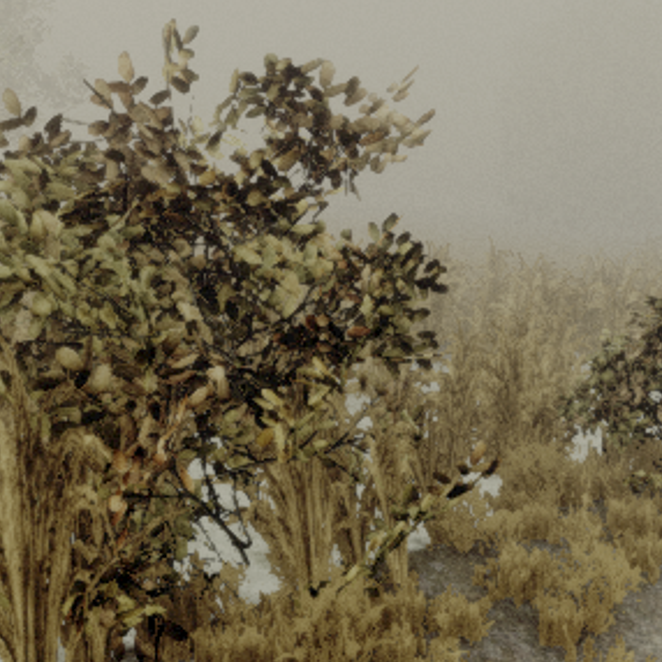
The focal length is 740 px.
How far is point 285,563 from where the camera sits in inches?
229

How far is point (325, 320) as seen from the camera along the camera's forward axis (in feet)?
12.1

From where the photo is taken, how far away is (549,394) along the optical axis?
7971 millimetres

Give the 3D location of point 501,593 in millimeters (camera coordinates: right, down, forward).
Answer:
(1225, 1854, 5254)

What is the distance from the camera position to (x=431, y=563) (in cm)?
584

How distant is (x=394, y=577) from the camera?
5458 mm

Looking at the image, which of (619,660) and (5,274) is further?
(619,660)

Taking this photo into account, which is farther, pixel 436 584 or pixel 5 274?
pixel 436 584

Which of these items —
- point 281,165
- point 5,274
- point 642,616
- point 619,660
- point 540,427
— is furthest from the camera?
point 540,427

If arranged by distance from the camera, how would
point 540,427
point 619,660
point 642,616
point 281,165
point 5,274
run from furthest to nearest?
point 540,427 > point 642,616 > point 619,660 > point 281,165 > point 5,274

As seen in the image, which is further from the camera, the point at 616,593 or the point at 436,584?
the point at 436,584

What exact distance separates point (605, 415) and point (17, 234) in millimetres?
6097

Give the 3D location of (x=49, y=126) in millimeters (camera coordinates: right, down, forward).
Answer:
(-1780, -1322, 4834)

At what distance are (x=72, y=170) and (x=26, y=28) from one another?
27.7 metres

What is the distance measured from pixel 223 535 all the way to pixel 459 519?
2161 millimetres

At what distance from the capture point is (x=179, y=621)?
476 cm

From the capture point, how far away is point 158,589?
4.53 meters

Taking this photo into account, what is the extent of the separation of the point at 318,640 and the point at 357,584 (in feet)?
1.65

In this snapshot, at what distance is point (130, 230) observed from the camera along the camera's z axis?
4.08 metres

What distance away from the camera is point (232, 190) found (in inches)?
156
